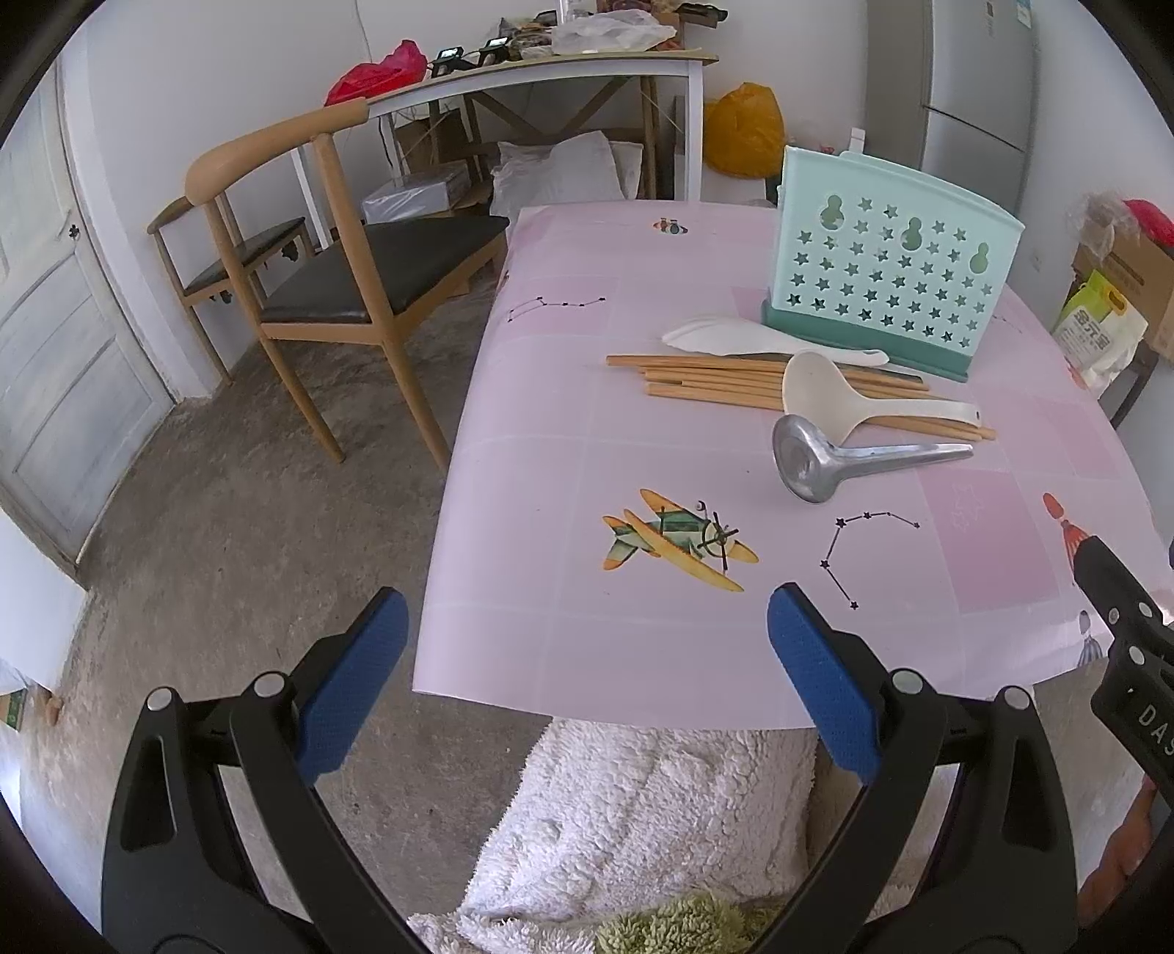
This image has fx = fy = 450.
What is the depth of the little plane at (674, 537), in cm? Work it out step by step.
Physical size ≈ 7.0 cm
Edges: (608, 526), (753, 551)
Apparent size = √((753 − 608)² + (551 − 526)²) = 147 px
Distance = focal length × physical size / apparent size = 450 × 7.0 / 147 = 21.4 cm
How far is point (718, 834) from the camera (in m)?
0.14
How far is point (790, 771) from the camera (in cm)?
15.2
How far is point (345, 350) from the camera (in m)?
1.25
